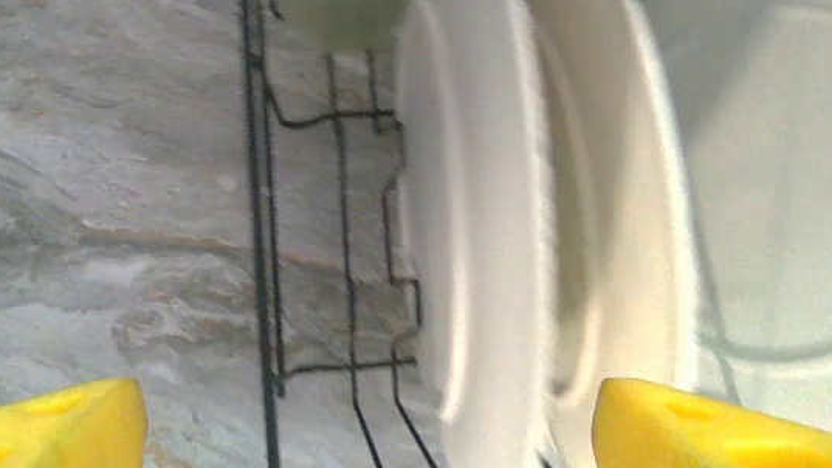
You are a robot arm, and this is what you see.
**If the left and right halves of the photo were swapped, would the part of the dish rack at (x=265, y=113) end up in the right half?**
yes

**Facing the same way as the lens, would the dish rack at (x=265, y=113) be off to your right or left?**
left

